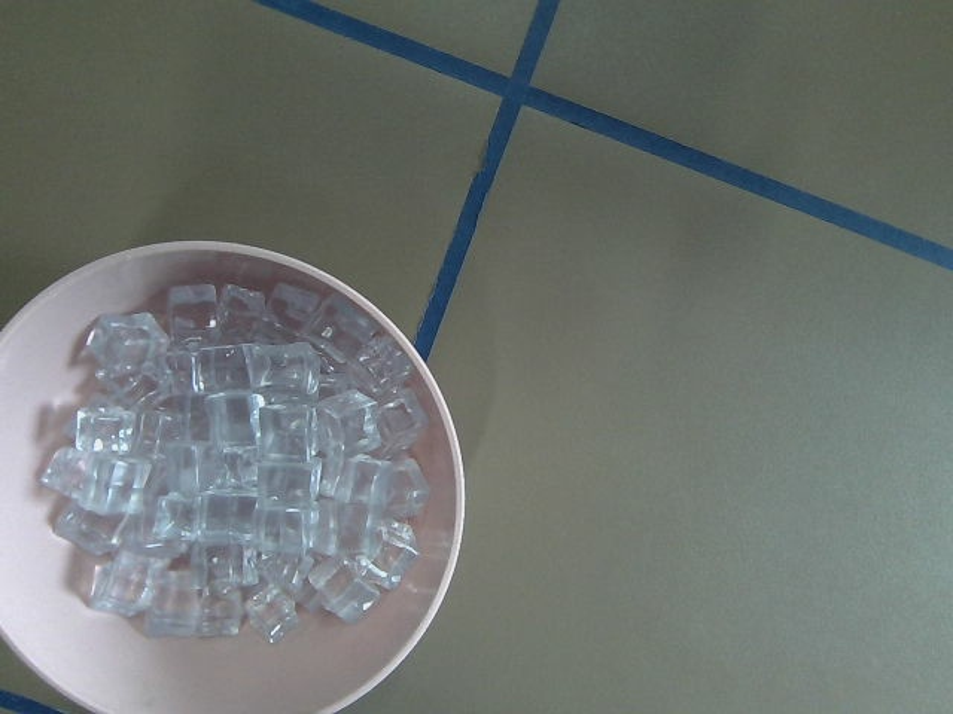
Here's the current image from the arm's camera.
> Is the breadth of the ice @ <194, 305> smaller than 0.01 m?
no
